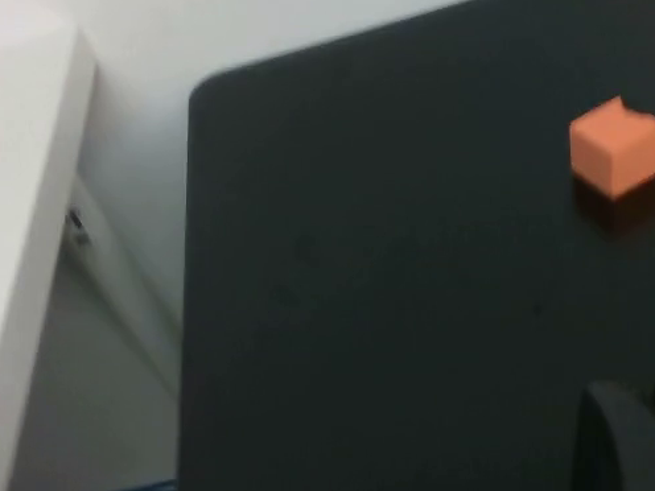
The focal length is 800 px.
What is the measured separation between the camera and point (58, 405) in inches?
41.19

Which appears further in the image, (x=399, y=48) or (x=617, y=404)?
(x=399, y=48)

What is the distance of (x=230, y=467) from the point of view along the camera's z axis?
0.412 m

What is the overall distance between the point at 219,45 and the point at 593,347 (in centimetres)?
43.8

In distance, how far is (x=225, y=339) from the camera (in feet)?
1.571

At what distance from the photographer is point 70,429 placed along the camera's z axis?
1.085m

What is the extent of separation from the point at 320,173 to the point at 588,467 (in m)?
0.470

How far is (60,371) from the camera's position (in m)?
0.997

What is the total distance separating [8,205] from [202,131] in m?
0.180

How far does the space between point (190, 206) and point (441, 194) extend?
183 mm

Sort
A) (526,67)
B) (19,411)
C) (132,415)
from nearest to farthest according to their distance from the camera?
(19,411) < (526,67) < (132,415)

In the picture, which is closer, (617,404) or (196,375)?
(617,404)

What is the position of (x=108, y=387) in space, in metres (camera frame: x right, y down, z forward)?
(-0.278, 0.181, 1.031)

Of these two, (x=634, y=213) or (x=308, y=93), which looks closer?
(x=634, y=213)

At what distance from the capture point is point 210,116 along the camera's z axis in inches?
26.17

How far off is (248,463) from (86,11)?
0.433 meters

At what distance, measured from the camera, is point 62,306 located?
91.7 centimetres

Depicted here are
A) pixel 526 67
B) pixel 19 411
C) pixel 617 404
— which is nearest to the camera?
pixel 617 404

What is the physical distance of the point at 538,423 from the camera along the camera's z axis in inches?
15.28

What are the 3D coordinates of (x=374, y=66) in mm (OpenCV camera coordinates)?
(39, -147, 658)

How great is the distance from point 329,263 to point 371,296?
0.142 feet

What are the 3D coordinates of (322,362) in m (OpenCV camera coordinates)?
(-0.003, 0.065, 0.448)

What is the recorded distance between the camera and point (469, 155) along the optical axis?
1.793ft
